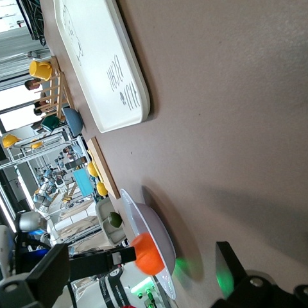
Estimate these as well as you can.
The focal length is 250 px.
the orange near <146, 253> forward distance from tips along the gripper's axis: 24.4 cm
